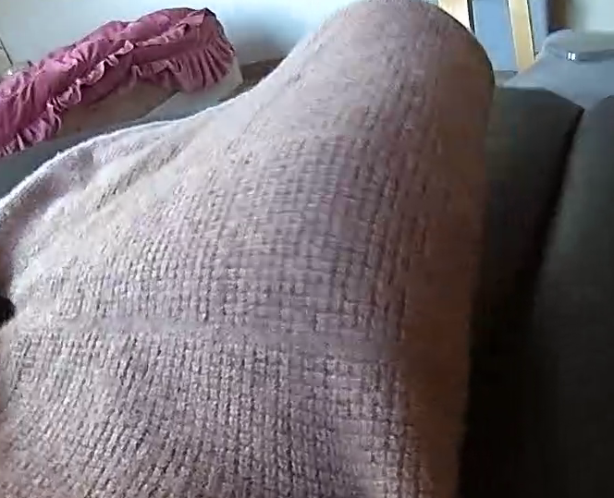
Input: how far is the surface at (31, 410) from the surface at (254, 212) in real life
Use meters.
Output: 0.092 m
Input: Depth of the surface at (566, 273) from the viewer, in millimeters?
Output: 206 mm
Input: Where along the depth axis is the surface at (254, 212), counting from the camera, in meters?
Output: 0.157 m
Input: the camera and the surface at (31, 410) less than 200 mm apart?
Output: yes
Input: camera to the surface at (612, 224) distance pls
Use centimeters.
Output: 22.3 cm
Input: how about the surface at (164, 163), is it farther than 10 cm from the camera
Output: yes
